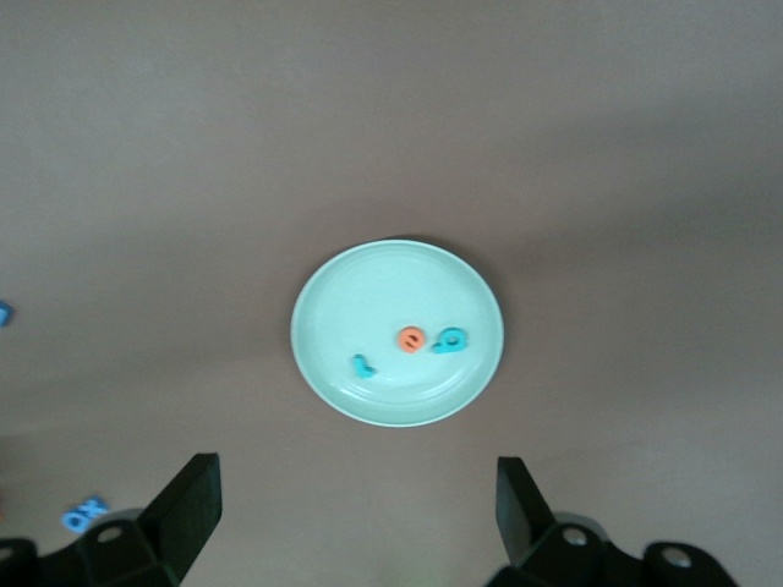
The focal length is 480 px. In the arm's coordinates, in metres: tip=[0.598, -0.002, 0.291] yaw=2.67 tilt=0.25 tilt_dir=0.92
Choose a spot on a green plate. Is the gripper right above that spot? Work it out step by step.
Green plate: at (367, 287)
Spot straight below the gripper: (393, 250)
Error right in the picture ≈ -0.025 m
Error up in the picture ≈ -0.039 m
Picture right, in the arm's axes = (cos(yaw), sin(yaw)) = (cos(2.67), sin(2.67)) = (-0.891, 0.454)
Picture up, in the arm's axes = (-sin(yaw), cos(yaw)) = (-0.454, -0.891)
Move = error right · picture right + error up · picture up = -0.025 · (-0.891, 0.454) + (-0.039) · (-0.454, -0.891) = (0.040, 0.023) m
Target = tip + move = (0.598, -0.002) + (0.040, 0.023) = (0.638, 0.021) m
Length of the move = √(0.040² + 0.023²) = 0.046 m
Lined up (within 0.02 m)? 0.046 ≥ 0.02, so no
